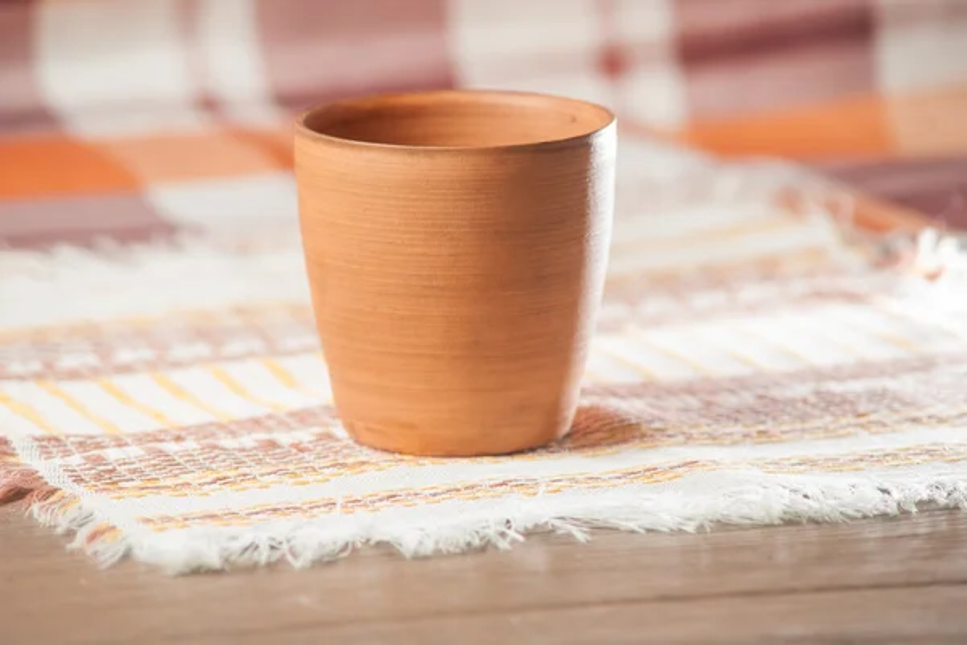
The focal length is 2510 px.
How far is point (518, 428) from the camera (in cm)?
67.1
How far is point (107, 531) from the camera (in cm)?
62.0
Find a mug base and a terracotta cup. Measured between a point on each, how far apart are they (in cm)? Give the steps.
Mug base: pixel (450, 442), depth ≈ 66.8 cm
Terracotta cup: pixel (456, 263), depth ≈ 64.8 cm
Gap across the image ≈ 4.7 cm
Depth gap = 66.8 - 64.8 = 2.0 cm
Straight-line distance = √(gap across the image² + depth gap²) = √(4.7² + 2.0²) = 5.1 cm
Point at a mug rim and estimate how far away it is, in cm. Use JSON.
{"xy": [450, 95], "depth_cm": 71.4}
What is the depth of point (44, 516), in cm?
63.4
